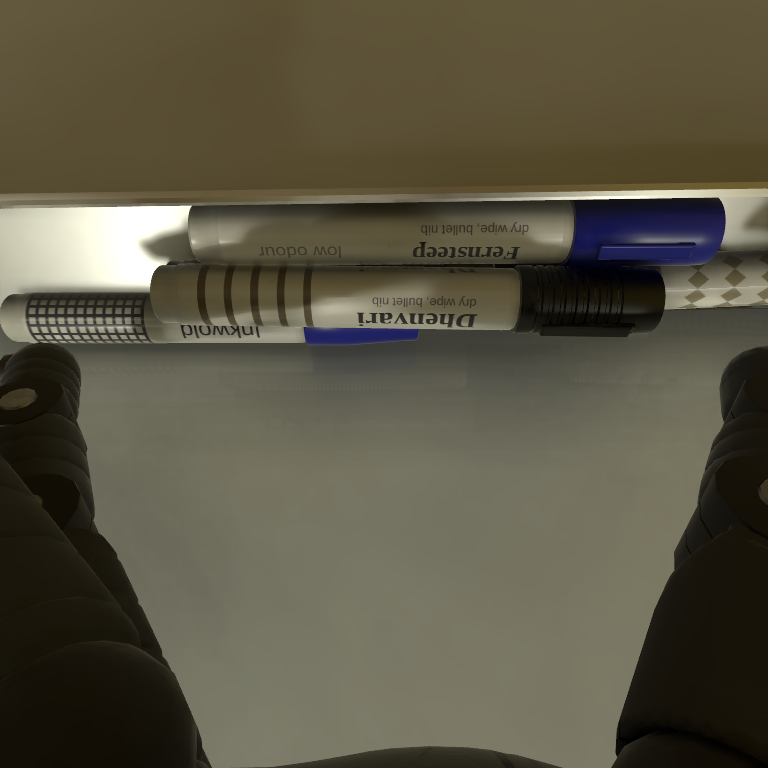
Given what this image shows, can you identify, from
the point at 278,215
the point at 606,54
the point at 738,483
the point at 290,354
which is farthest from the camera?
the point at 606,54

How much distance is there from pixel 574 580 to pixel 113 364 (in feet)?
0.550

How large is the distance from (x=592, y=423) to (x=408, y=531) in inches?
2.81

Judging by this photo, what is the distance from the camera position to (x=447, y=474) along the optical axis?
0.562 ft

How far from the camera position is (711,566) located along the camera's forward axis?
0.248 ft

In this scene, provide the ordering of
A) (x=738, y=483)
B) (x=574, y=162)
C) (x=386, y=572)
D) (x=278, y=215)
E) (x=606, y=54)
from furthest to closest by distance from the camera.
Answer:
(x=606, y=54)
(x=574, y=162)
(x=386, y=572)
(x=278, y=215)
(x=738, y=483)

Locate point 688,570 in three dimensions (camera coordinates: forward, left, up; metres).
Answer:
(0.078, -0.044, -0.027)

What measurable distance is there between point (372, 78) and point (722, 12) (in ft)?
0.628

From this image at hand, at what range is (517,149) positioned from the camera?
0.794 ft

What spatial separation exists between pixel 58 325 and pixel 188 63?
0.557ft

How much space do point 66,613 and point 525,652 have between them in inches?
5.36

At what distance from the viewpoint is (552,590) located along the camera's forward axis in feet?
0.514

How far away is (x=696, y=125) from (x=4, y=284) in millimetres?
293

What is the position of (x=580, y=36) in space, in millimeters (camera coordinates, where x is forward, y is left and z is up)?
(275, -101, 179)

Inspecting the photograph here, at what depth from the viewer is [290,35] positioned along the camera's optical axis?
0.276m

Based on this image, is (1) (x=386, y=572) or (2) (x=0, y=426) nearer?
(2) (x=0, y=426)

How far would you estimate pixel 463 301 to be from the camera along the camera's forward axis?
0.464 ft

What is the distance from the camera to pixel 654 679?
6.6cm

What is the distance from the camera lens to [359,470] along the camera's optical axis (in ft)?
0.565

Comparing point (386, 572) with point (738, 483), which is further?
point (386, 572)

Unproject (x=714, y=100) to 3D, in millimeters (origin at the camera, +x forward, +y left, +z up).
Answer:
(255, -157, 135)

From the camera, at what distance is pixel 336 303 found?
142 millimetres

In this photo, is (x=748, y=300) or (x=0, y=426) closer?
(x=0, y=426)
